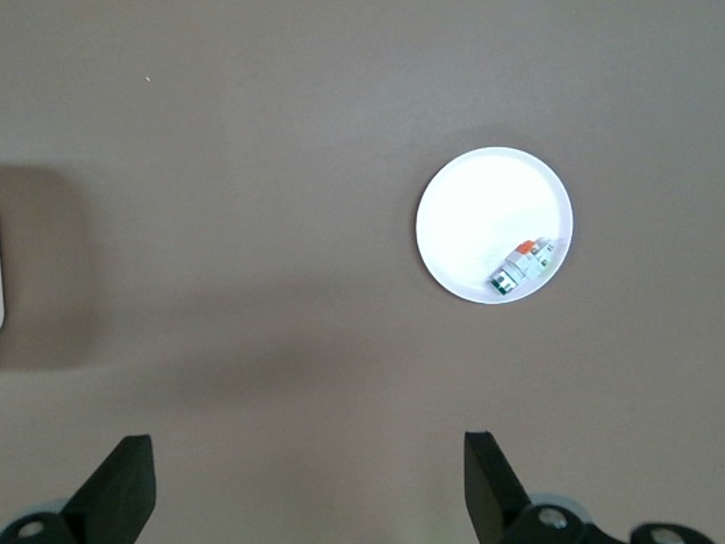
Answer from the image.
(1) How far into the scene is pixel <534, 124>, counting from the camera? Report lengths in inches.
Solution: 24.5 inches
(2) Tell me how far it is between pixel <164, 168> and pixel <534, 124>. Report lengths in inches.
Solution: 17.5 inches
(3) Give me the range from the camera to pixel <164, 168>. Report lengths in inches.
Solution: 24.4 inches
(4) Along the viewing direction, how far away is pixel <690, 190>? Report lengths in inches.
Solution: 25.1 inches
(5) Estimate the camera's range to pixel <278, 323>. Report lengths in inches.
Solution: 25.7 inches
(6) How far does the camera sit from pixel <237, 428>? Report lengths in inches.
Solution: 26.5 inches
(7) Tell me how far into the scene pixel <15, 513> sits, measured from the camera. Report lengths in inches.
Solution: 26.9 inches
(8) i need the depth for pixel <503, 387>
Report lengths in inches.
Solution: 26.5 inches
